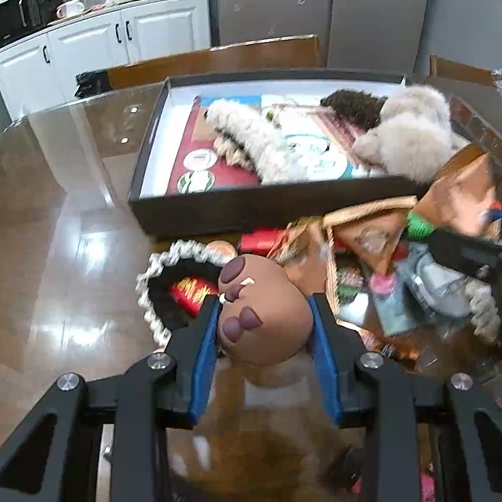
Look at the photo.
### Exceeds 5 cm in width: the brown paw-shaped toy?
no

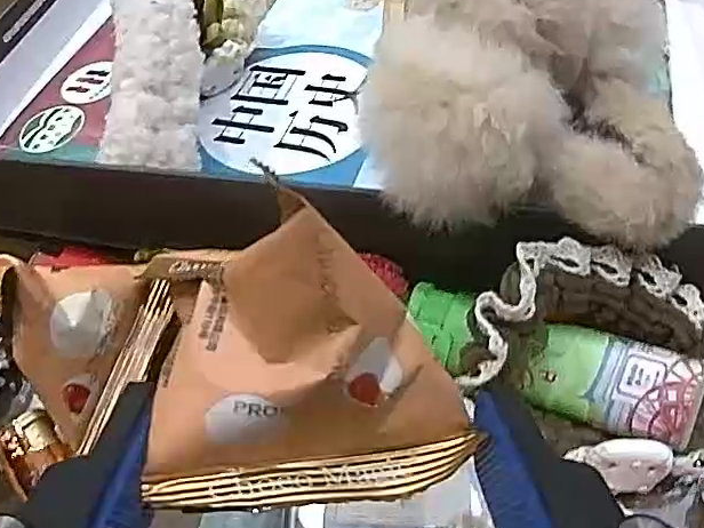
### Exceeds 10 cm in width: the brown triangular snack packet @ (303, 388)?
no

